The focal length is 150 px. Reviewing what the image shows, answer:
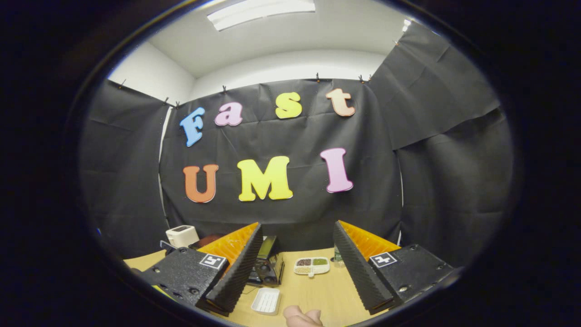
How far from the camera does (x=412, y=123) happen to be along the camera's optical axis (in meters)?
0.648

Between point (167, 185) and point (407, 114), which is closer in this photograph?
point (407, 114)

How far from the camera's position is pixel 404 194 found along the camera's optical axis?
797 millimetres

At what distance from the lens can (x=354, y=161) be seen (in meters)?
0.903

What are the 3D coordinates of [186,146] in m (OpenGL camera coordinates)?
(-0.858, 0.179, -0.959)

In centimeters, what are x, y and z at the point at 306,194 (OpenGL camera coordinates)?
(8.9, -19.6, -88.5)

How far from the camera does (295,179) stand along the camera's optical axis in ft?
2.997

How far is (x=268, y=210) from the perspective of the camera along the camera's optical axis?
881mm

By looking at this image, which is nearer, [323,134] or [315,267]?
[315,267]

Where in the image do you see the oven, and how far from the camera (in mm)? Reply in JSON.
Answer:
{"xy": [268, 268], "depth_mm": 394}

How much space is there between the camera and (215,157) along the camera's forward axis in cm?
96.1

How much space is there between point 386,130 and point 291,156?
2.497 feet

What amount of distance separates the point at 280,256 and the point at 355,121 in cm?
105.4

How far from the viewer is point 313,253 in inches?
28.81

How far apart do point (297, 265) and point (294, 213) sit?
0.368 m

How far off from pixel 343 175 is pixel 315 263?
61.8 centimetres

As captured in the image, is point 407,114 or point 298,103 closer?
point 407,114

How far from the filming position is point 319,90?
3.395 feet
